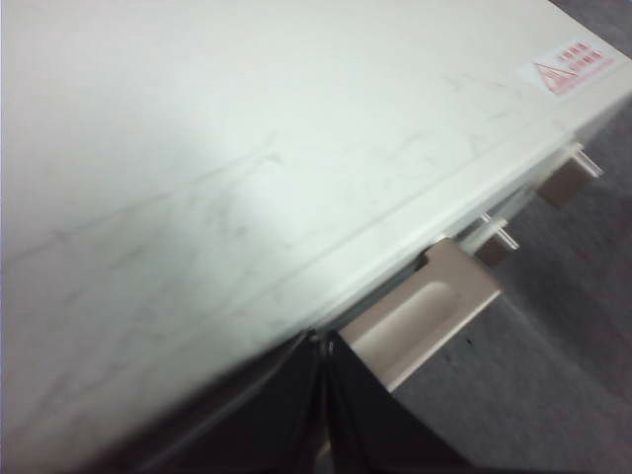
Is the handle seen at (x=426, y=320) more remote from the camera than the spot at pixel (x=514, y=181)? no
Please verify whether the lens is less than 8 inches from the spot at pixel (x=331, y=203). yes
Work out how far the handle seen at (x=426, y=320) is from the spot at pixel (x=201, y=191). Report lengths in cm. 7.9 centimeters
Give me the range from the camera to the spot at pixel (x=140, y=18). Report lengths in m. 0.165 meters
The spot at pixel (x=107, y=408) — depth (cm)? 10.2 centimeters
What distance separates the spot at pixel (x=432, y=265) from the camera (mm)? 150 millimeters
